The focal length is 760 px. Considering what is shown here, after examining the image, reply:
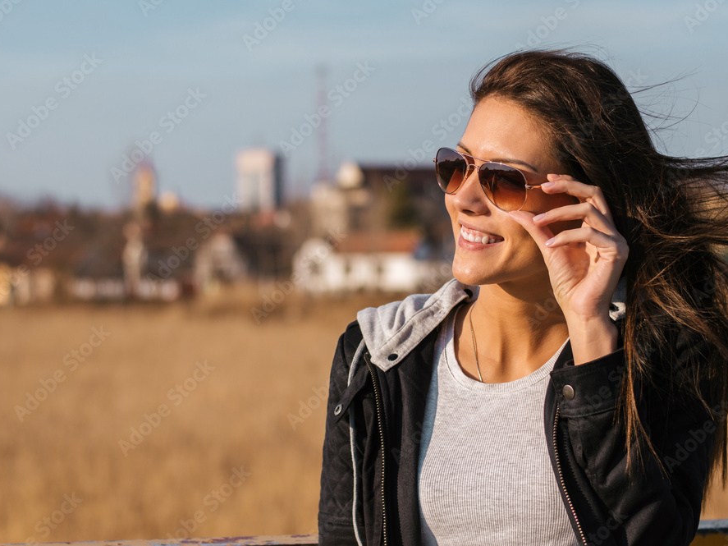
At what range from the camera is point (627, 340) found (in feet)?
6.93

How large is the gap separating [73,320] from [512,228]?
28314 millimetres

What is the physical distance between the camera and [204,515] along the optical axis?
9316 millimetres

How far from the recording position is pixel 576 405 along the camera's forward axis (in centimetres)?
202

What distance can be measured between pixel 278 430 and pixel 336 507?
11.4m

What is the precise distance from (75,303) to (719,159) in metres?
33.1

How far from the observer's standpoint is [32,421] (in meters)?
13.8

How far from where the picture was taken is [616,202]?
226 centimetres

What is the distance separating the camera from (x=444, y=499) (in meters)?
2.13

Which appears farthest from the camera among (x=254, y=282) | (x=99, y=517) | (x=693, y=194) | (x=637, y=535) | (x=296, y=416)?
(x=254, y=282)

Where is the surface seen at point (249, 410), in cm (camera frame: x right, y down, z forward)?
(-224, 268, 1488)

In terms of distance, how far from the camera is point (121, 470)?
11198 millimetres

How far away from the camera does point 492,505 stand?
82.5 inches

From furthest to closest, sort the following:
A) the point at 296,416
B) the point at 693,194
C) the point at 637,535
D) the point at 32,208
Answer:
the point at 32,208
the point at 296,416
the point at 693,194
the point at 637,535

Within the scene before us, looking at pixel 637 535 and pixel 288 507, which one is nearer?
pixel 637 535

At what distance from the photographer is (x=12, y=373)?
18193 mm

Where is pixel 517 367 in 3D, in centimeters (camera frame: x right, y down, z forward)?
(47, 29, 232)

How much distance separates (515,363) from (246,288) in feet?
96.1

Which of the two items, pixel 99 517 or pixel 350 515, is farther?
pixel 99 517

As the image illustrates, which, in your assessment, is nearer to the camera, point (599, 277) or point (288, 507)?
point (599, 277)

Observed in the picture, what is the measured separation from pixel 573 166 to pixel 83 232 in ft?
144

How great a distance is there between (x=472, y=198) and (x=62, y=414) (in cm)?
1391

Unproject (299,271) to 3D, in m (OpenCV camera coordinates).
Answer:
(-3.53, -0.09, 41.55)
